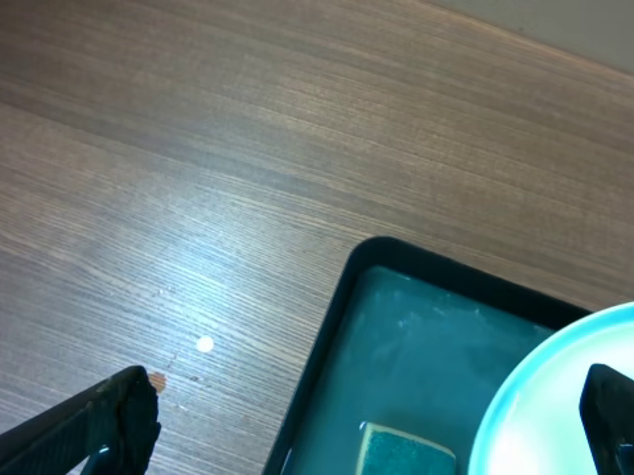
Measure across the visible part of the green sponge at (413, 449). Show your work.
Actual size ~ 5.1 cm
Edges: (361, 449), (447, 449)
Size in pixels = 447 - 361 = 86 px
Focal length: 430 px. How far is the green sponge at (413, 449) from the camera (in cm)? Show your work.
Distance from the camera = focal length * actual size / size in pixels = 430 * 5.1 / 86 = 25.5 cm
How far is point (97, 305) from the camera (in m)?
0.30
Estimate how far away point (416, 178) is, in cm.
35.7
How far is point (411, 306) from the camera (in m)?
0.31
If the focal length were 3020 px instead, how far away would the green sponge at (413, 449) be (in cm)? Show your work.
Distance from the camera = focal length * actual size / size in pixels = 3020 * 5.1 / 86 = 179.1 cm
